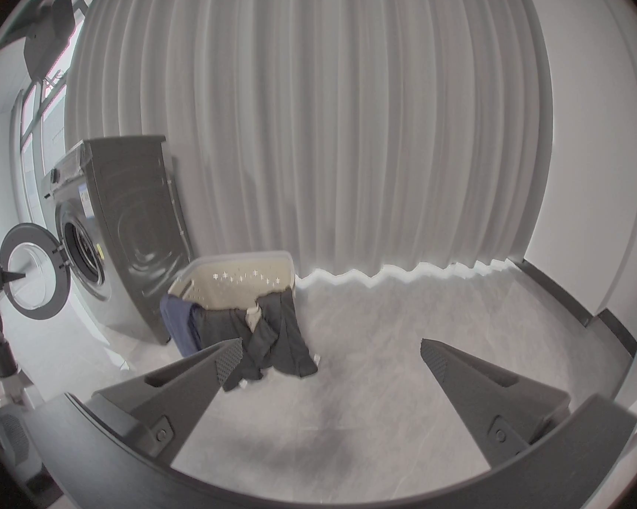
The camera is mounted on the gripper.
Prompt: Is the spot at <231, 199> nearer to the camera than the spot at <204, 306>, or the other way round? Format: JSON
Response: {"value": "spot at <204, 306>"}

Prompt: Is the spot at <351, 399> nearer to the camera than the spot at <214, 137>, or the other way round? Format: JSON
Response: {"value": "spot at <351, 399>"}

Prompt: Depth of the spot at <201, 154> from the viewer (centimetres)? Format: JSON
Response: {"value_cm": 84.5}

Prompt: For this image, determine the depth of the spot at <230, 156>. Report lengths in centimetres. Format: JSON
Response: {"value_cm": 84.8}

